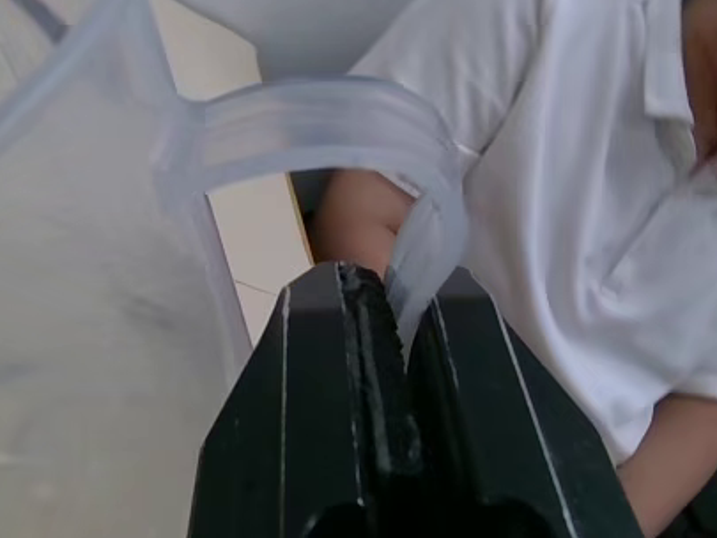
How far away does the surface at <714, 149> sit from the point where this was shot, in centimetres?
Approximately 67.8 cm.
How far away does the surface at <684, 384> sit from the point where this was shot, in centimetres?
Approximately 76.6 cm.
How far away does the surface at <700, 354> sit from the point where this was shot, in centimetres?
Approximately 74.6 cm.
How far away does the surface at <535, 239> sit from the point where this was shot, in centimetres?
Approximately 63.8 cm.
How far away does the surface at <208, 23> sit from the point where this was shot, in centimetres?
Approximately 73.5 cm.
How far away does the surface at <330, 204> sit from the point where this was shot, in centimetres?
Approximately 63.8 cm.
